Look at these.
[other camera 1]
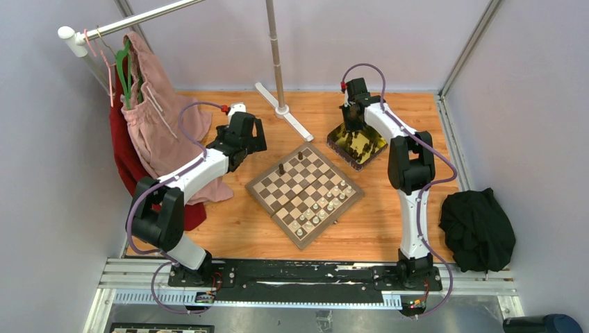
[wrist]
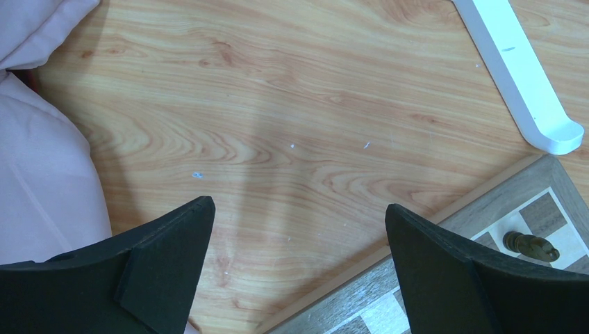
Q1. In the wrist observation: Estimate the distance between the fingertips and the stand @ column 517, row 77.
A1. roughly 23.0 cm

